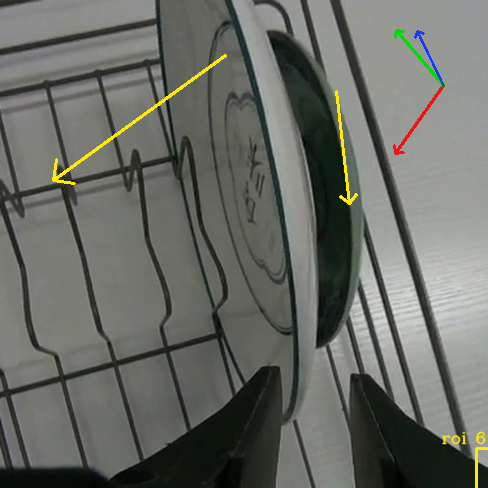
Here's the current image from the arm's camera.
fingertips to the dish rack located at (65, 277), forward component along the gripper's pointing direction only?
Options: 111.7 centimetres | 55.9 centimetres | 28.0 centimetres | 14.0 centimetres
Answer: 14.0 centimetres
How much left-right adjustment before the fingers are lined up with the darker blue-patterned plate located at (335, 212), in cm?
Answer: right 0.9 centimetres
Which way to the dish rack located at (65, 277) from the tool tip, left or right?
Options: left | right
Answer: left
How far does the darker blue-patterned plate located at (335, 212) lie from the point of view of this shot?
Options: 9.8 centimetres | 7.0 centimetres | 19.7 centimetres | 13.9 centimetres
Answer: 19.7 centimetres
